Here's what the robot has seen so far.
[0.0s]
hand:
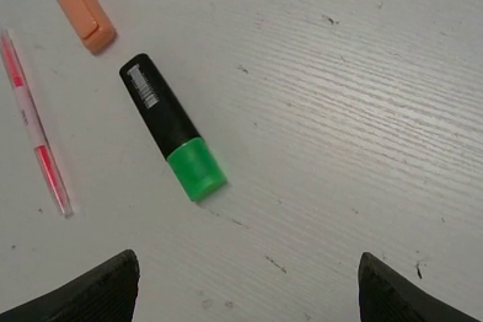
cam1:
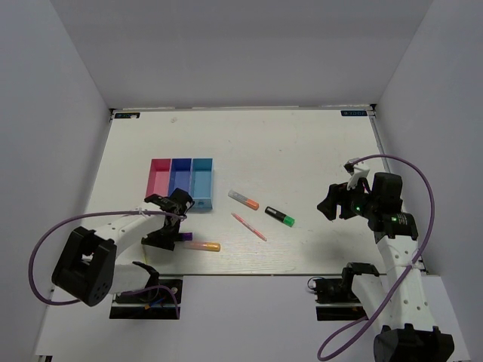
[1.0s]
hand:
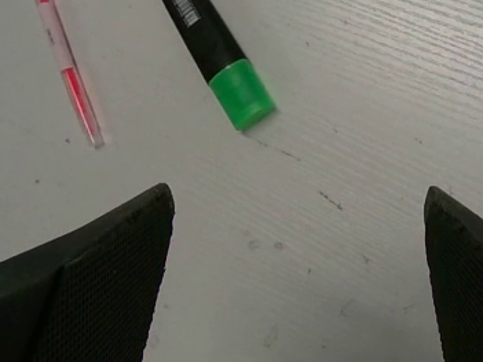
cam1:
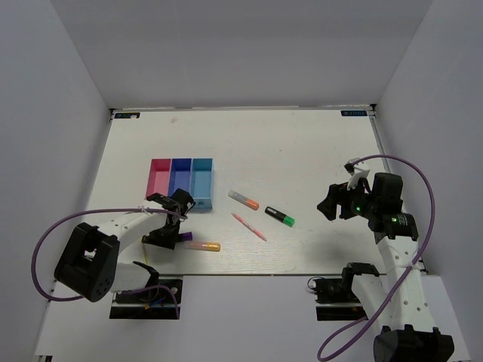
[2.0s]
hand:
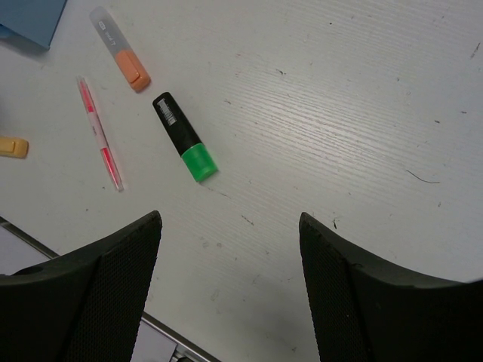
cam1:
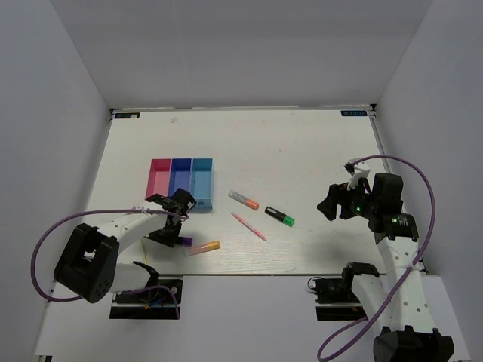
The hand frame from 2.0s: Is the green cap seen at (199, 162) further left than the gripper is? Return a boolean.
True
